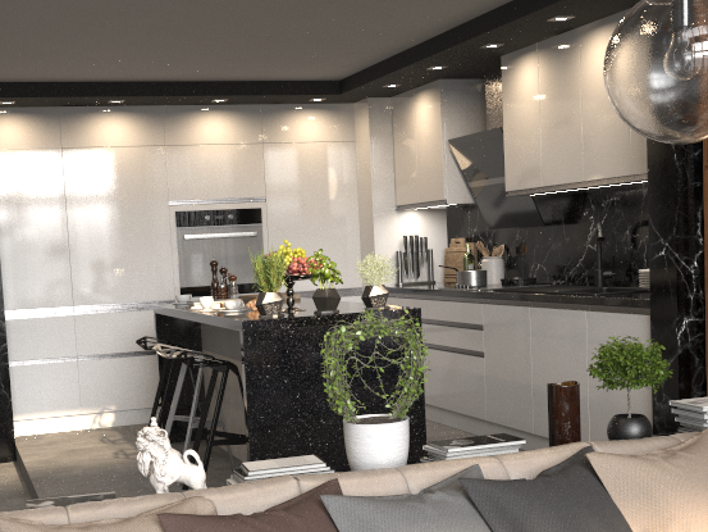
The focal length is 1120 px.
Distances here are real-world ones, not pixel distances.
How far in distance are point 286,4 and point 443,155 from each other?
2.39m

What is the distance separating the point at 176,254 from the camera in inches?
323

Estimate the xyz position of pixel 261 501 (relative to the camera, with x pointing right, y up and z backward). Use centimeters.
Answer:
(-26, -66, -308)

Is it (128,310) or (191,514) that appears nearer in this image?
(191,514)

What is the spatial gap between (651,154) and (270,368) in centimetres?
198

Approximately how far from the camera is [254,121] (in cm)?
843

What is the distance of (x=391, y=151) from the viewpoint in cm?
849

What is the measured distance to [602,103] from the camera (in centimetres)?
589

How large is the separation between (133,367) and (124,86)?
200cm

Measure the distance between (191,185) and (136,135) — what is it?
0.53 meters

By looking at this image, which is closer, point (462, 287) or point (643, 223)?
point (643, 223)

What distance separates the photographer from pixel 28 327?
785cm

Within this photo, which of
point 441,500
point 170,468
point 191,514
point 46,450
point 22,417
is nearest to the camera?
point 191,514

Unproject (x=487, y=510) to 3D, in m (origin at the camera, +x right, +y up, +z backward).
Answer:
(0.37, -0.67, -3.06)

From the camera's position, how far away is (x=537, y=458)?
11.2 ft

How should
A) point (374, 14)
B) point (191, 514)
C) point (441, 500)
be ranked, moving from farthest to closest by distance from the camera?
point (374, 14)
point (441, 500)
point (191, 514)

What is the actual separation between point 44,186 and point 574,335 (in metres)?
3.99

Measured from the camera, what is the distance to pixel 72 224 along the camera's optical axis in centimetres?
796

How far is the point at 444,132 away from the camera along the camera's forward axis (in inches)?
303

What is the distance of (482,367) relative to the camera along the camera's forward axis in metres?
6.88

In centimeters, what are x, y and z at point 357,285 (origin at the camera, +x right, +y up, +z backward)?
(3, -15, -872)

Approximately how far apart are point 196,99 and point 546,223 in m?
2.62

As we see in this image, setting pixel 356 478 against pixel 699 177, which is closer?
pixel 356 478
